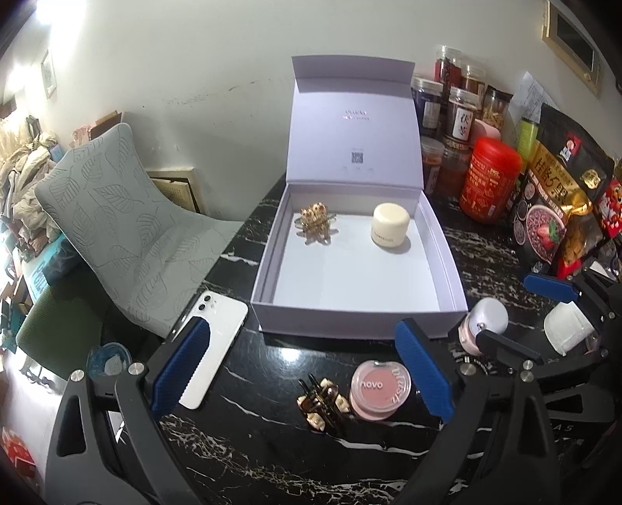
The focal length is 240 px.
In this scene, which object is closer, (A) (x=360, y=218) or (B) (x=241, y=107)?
(A) (x=360, y=218)

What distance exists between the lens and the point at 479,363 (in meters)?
0.204

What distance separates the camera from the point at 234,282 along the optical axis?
0.315m

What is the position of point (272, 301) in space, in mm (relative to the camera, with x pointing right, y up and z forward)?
(-38, -63, 285)

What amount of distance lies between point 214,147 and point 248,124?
168mm

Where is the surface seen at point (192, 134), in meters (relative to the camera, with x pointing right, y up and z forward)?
(-0.385, 0.398, 0.694)

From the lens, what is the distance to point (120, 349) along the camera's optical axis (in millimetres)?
696

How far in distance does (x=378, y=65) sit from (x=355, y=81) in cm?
5.7

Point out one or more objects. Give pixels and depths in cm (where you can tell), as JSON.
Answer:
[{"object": "cream jar", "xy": [390, 225], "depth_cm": 31.0}, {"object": "grey chair", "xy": [117, 218], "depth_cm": 59.9}, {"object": "white cup", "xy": [568, 330]}, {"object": "open lilac gift box", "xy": [268, 268], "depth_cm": 28.0}, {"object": "pink Novo blush compact", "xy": [379, 389], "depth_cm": 18.1}, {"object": "red canister", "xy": [490, 179], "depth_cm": 31.0}]

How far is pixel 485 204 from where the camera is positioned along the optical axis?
1.120ft

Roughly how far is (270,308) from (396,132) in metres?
0.343

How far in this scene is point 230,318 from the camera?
267mm

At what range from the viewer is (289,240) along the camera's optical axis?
0.360m

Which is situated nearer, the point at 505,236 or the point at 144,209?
the point at 505,236

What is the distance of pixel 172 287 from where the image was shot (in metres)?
0.652

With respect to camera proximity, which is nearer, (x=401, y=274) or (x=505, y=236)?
(x=401, y=274)

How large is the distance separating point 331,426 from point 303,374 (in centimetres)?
6.5

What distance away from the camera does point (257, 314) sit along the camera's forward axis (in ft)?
0.776
